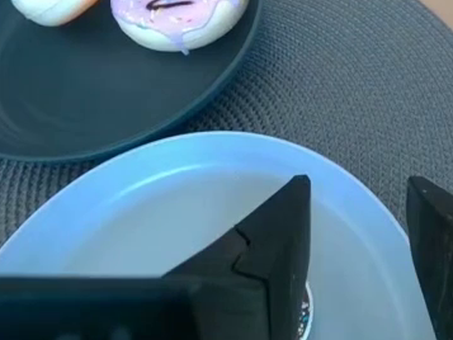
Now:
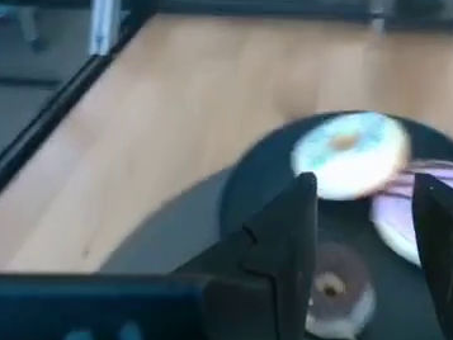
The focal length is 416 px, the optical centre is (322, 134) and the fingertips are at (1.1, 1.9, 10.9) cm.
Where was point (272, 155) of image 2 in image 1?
out of view
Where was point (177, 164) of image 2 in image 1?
out of view
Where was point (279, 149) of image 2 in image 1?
out of view
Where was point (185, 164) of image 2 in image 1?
out of view
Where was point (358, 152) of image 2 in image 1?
out of view
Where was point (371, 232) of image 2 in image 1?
[129, 44]
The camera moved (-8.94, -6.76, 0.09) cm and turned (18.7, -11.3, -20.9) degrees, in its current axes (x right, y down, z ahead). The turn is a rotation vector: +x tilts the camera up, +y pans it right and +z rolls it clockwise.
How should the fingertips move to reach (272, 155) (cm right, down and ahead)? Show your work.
Match in image 1: out of view, so can't triangulate
Depth by eye ~ 31.7 cm
Right of the camera = (x - centre x) * depth / focal length = (272 - 322) * 31.7 / 416 = -3.8 cm
Down from the camera = (y - centre y) * depth / focal length = (155 - 134) * 31.7 / 416 = 1.6 cm
From the fingertips = (right, down, depth) - fingertips = (-3.8, 1.6, 31.7) - (1.1, 1.9, 10.9) = (-4.9, -0.3, 20.8) cm
Between the fingers? no
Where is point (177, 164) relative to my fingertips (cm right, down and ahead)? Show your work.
Match in image 1: out of view, so can't triangulate
Depth by eye ~ 34.2 cm
Right of the camera ~ -12.1 cm
Down from the camera ~ 2.4 cm
From the fingertips = (right, down, depth) - fingertips = (-12.1, 2.4, 34.2) - (1.1, 1.9, 10.9) = (-13.2, 0.5, 23.3) cm
Between the fingers? no
